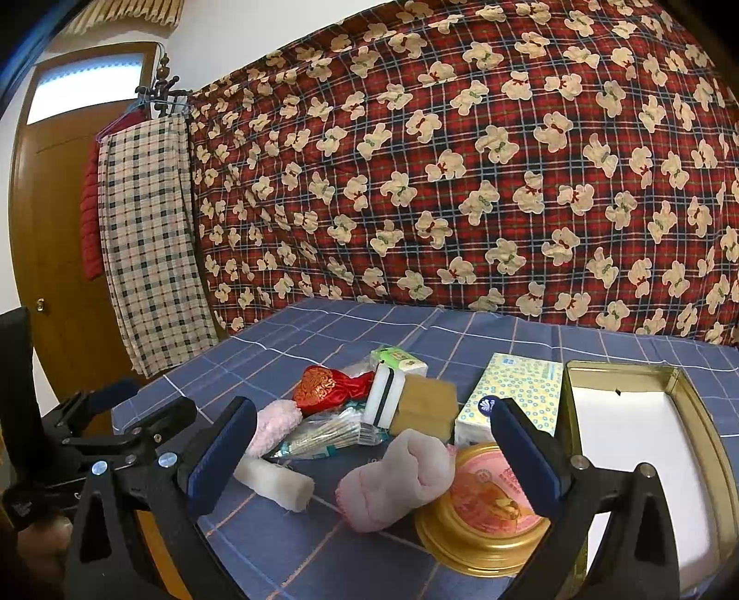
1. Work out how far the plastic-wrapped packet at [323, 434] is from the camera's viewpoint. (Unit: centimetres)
It's roughly 26.5 cm from the lens.
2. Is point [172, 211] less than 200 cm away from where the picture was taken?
yes
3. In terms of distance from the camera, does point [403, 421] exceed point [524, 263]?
no
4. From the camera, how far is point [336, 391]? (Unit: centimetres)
Roughly 31.8 cm from the viewpoint.
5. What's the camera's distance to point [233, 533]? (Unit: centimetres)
Looks like 17.6 cm.
